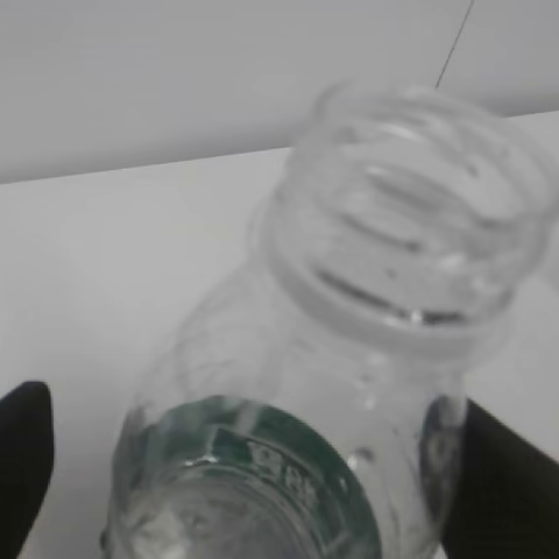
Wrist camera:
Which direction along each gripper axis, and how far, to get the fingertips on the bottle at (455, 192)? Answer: 154 mm right / 30 mm down / 301 mm forward.
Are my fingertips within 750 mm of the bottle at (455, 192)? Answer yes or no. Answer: Yes.
